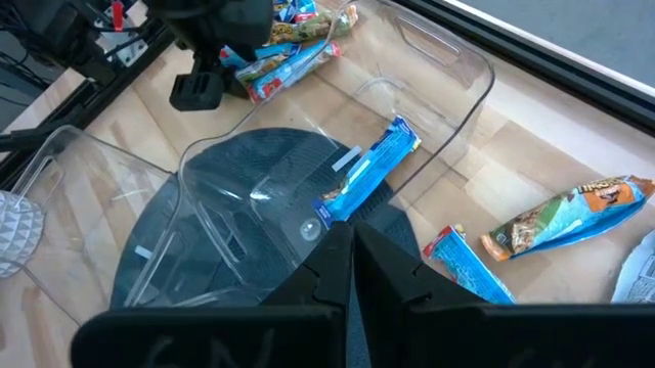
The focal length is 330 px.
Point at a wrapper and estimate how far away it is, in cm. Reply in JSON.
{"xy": [590, 209], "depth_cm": 26.7}
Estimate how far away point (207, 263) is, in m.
0.38
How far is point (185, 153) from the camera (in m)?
0.47
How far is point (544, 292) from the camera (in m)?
0.27
